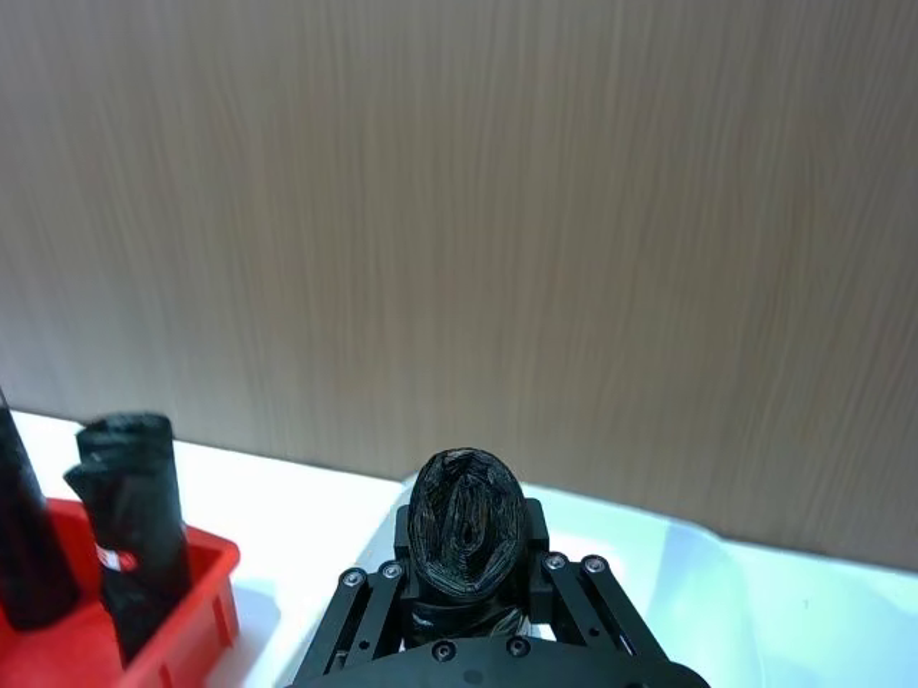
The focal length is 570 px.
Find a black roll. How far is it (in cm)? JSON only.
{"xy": [466, 508], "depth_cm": 14.1}
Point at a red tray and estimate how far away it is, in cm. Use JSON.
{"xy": [72, 652], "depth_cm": 35.8}
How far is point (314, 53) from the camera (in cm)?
37.4
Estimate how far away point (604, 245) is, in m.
0.383
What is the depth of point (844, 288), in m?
0.356
